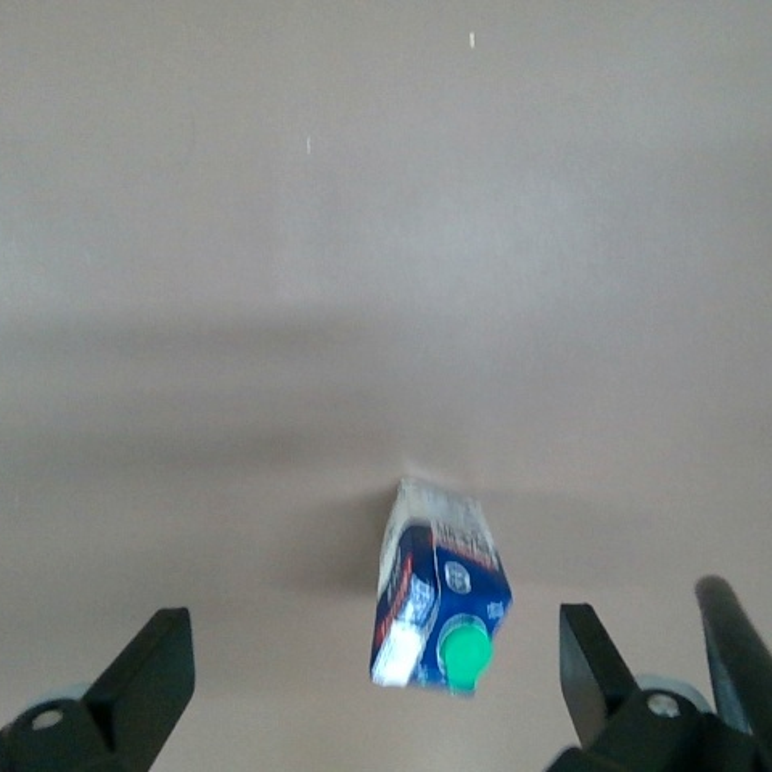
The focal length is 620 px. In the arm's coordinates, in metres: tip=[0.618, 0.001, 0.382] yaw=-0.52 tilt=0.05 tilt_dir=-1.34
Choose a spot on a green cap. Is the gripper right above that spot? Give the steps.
Green cap: pixel (465, 650)
Where the gripper would land: (384, 389)
Offset right in the image ≈ 0.046 m
Offset up in the image ≈ -0.125 m
Image right, in the arm's axes = (cos(yaw), sin(yaw)) = (cos(-0.52), sin(-0.52)) = (0.868, -0.497)
Image up, in the arm's axes = (-sin(yaw), cos(yaw)) = (0.497, 0.868)
Move = offset right * image right + offset up * image up = 0.046 * (0.868, -0.497) + (-0.125) * (0.497, 0.868) = (-0.022, -0.131) m
Target = tip + move = (0.618, 0.001) + (-0.022, -0.131) = (0.596, -0.130) m
Distance to move = sqrt((-0.022)^2 + (-0.131)^2) = 0.133 m
Lined up (within 0.02 m)? 0.133 >= 0.02, so no
